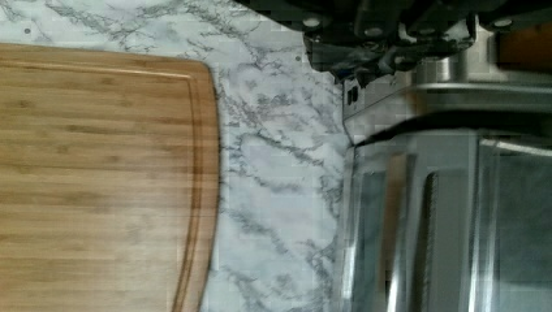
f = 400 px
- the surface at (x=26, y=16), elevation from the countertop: 0.0cm
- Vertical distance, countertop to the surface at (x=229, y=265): 0.0cm
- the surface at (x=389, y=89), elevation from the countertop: 13.5cm
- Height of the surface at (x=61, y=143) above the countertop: 1.8cm
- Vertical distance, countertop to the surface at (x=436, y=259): 19.9cm
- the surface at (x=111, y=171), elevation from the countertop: 1.8cm
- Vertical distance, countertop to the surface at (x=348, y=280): 5.4cm
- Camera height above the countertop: 44.8cm
